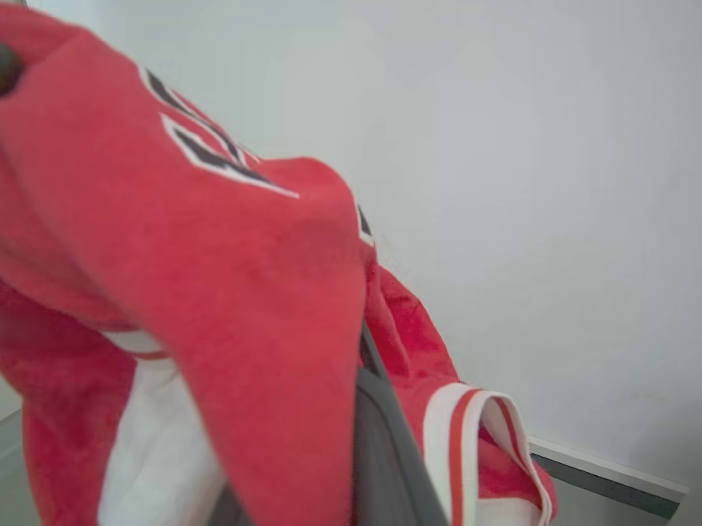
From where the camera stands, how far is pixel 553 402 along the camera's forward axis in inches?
22.22

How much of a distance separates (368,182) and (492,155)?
0.602ft

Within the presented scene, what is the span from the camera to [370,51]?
505 mm

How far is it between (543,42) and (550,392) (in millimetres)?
471

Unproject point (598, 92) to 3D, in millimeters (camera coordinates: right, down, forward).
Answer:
(254, -175, 397)

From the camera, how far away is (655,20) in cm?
35.4

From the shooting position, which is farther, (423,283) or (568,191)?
(423,283)

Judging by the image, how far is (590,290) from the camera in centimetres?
47.6

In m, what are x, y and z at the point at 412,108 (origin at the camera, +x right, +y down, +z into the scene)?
(0.080, -0.200, 0.504)

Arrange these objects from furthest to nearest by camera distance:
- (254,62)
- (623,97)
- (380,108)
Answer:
(254,62), (380,108), (623,97)

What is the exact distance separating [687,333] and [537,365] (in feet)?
0.602

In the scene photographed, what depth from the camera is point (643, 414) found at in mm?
497

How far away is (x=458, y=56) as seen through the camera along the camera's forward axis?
0.453 m

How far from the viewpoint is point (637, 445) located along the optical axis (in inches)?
20.42

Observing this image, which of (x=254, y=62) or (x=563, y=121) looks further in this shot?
(x=254, y=62)

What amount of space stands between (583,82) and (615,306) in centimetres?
26.6

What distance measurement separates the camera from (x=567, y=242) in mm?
468
